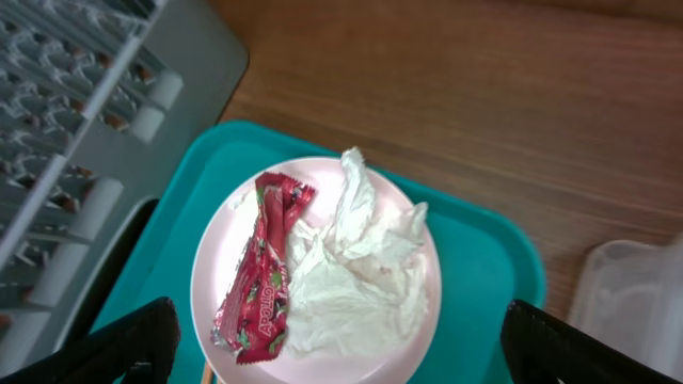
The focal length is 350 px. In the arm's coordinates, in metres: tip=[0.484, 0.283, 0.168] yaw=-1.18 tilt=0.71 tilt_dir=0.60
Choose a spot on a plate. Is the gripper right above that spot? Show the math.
Plate: pixel (390, 368)
Going straight down, the gripper lands at: (378, 298)
Offset right in the picture ~ 0.006 m
Offset up in the picture ~ -0.048 m
Picture right, in the arm's axes = (cos(yaw), sin(yaw)) = (cos(-1.18), sin(-1.18)) = (0.381, -0.925)
Picture up, in the arm's axes = (-sin(yaw), cos(yaw)) = (0.925, 0.381)
Move = offset right * picture right + offset up * picture up = 0.006 * (0.381, -0.925) + (-0.048) * (0.925, 0.381) = (-0.042, -0.024) m
New position = tip + move = (0.484, 0.283) + (-0.042, -0.024) = (0.442, 0.259) m
Distance to move = sqrt((-0.042)**2 + (-0.024)**2) = 0.048 m
Lined up (within 0.02 m)? 0.048 >= 0.02, so no
